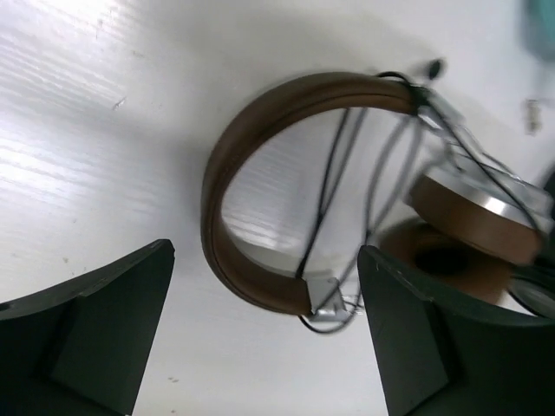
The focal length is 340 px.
> What depth would a depth sensor at the camera report for the surface at (x=440, y=184)? A rough figure will do. Say it as you would aloud.
two hundred five millimetres
> How much is the distance from the surface at (x=470, y=44) to the surface at (x=427, y=175)? A rough figure will do. Say it as you would aloud.
eighty-three millimetres
> The surface at (x=479, y=364) is how far from the camera? A rough figure will do. Say it as you would aloud.
sixty millimetres
> If you stretched a string from the surface at (x=188, y=57) straight to the surface at (x=225, y=267), how long would it be? A rough figure will do. Say it as you would aloud.
one hundred thirteen millimetres
> What distance separates the surface at (x=479, y=364) from the surface at (x=271, y=246)? A rough figure will do. Say it as you would aloud.
one hundred seventy-nine millimetres
